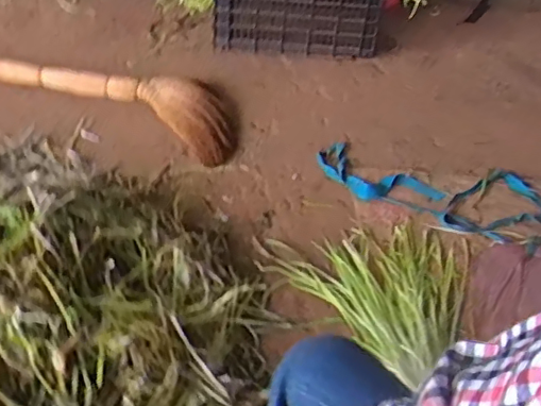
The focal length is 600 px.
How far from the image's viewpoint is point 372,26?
1730mm

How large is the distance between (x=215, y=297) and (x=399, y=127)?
2.359ft

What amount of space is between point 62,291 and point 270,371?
34.5cm

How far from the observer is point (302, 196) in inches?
50.72

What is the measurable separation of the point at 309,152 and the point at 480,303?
20.28 inches

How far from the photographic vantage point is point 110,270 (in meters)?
0.968

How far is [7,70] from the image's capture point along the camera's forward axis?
147.3 centimetres

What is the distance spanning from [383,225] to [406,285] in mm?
168

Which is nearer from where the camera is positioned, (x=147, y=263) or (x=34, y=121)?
(x=147, y=263)

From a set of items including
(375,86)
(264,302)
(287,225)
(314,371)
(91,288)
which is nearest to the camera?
(314,371)

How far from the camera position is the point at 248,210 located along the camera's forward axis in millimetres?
1253

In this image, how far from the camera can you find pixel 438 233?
48.03 inches

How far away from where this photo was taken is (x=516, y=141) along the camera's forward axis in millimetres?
1545

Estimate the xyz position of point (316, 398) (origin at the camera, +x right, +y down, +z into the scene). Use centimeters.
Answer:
(4.1, 17.4, 53.3)

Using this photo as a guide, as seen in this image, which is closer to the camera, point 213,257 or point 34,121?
point 213,257

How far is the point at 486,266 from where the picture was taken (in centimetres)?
116.7

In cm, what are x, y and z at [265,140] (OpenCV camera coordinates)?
(-1.2, -14.8, 142.5)

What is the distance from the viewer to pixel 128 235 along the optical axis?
104.3 centimetres

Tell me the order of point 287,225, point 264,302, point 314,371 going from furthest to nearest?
point 287,225 > point 264,302 > point 314,371

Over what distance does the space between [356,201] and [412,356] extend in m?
0.407

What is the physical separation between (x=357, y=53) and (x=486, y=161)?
492 mm

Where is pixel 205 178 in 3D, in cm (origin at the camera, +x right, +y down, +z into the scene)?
(-14.0, -5.4, 130.6)

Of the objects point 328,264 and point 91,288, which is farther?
point 328,264
